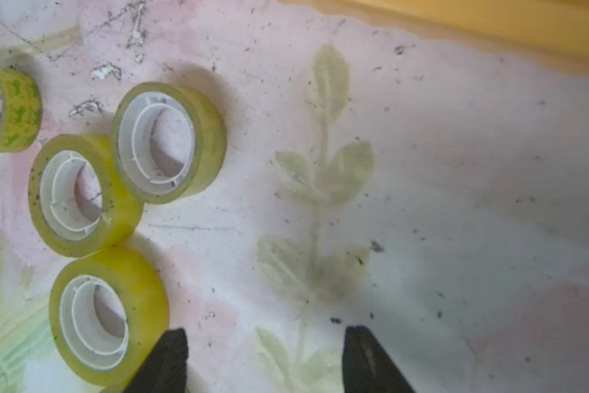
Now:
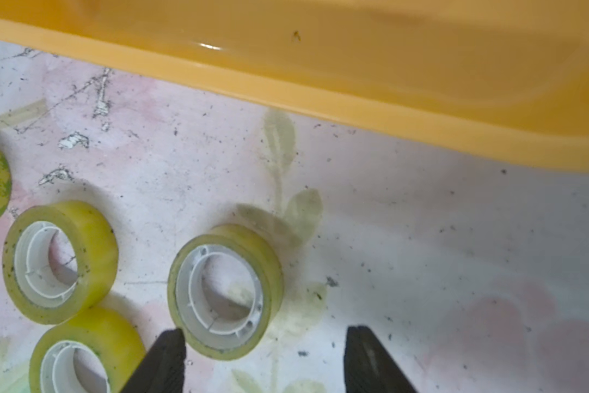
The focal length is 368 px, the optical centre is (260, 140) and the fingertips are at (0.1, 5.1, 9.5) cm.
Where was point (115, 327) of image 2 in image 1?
[137, 268]
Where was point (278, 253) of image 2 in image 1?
[318, 209]
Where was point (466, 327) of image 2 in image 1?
[535, 315]
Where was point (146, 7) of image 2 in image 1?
out of view
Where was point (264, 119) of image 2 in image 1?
[315, 59]
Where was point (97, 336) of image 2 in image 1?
[118, 275]
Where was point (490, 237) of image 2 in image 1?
[579, 215]
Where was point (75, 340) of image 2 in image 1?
[96, 277]
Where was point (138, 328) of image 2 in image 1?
[160, 273]
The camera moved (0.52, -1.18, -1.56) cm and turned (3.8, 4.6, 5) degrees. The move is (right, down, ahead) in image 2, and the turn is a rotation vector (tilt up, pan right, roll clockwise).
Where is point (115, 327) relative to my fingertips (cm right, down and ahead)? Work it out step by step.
Match in image 1: (137, 268)
Lens distortion: small, but non-square pixels can throw off triangulation
Depth by eye ≈ 15.9 cm
Right of the camera ≈ -6.3 cm
Down from the camera ≈ 7.5 cm
From the fingertips = (right, down, depth) - fingertips = (-6.3, 7.5, 15.9) - (0.1, 5.1, 9.5) = (-6.4, 2.4, 6.4) cm
Between the fingers? no
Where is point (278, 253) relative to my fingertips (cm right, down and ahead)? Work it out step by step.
Match in image 1: (318, 209)
Lens distortion: small, but non-square pixels can throw off triangulation
Depth by eye ≈ 14.7 cm
Right of the camera ≈ 0.8 cm
Down from the camera ≈ 4.2 cm
From the fingertips = (right, down, depth) - fingertips = (0.8, 4.2, 14.7) - (0.1, 5.1, 9.5) = (0.7, -0.9, 5.2) cm
Between the fingers? no
